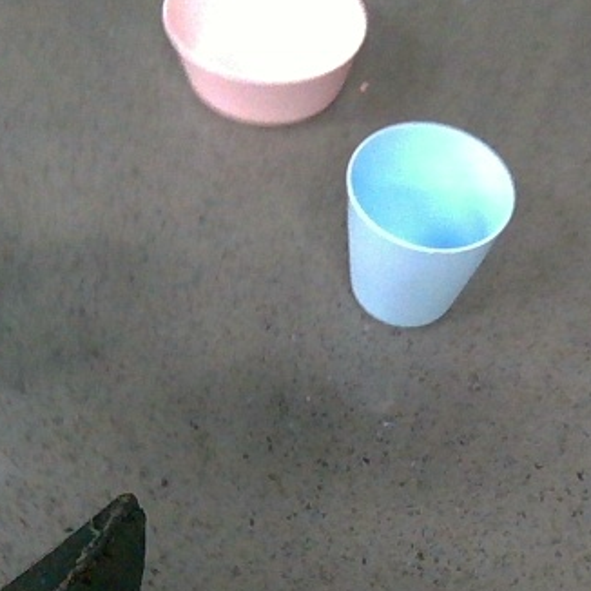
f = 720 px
Input: Under 70 cm from my fingertips to the pink bowl @ (265, 24)? Write 1 for yes and 0 for no.
Output: 1
